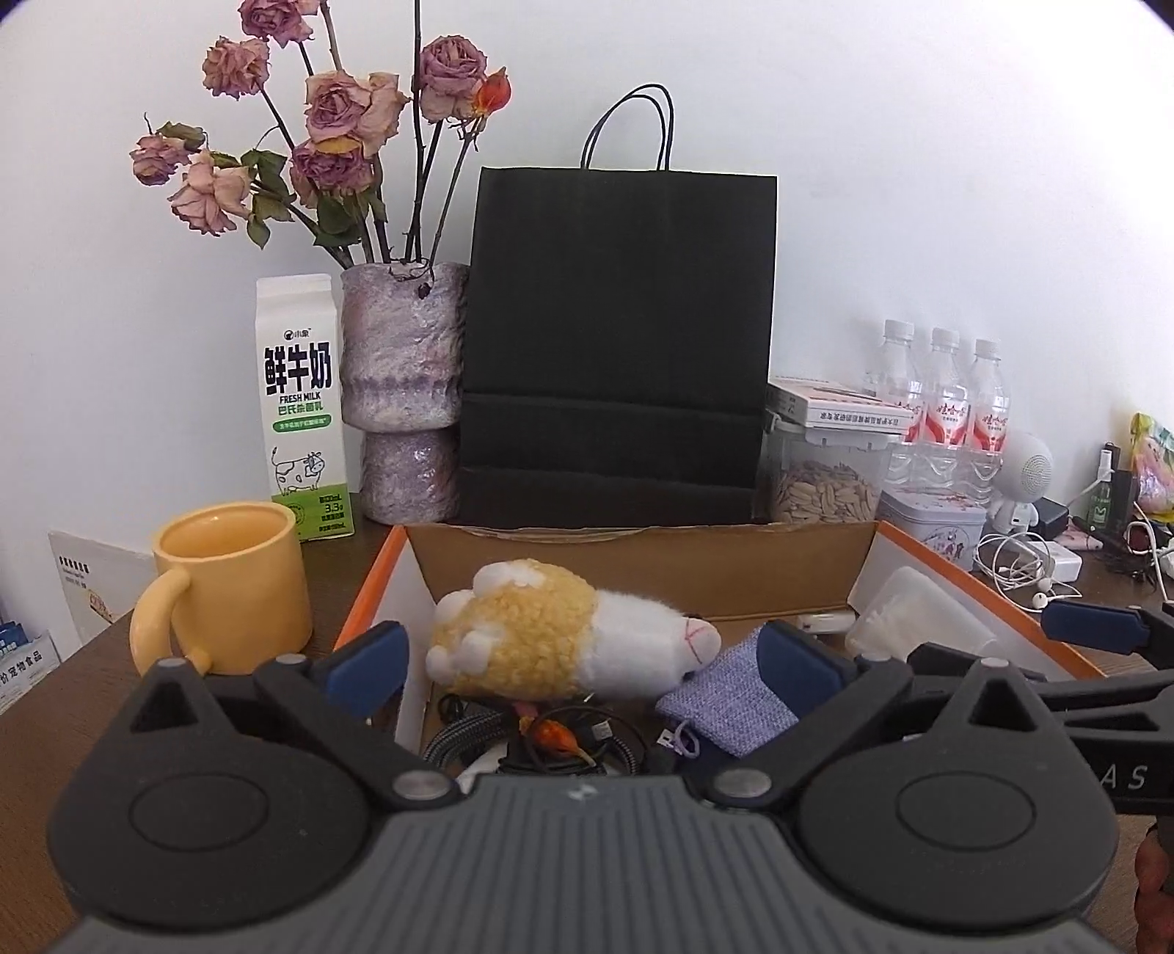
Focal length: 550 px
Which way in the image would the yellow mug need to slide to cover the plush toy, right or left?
right

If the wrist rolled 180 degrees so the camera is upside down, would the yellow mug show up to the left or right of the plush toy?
right

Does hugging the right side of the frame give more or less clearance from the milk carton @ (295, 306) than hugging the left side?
more

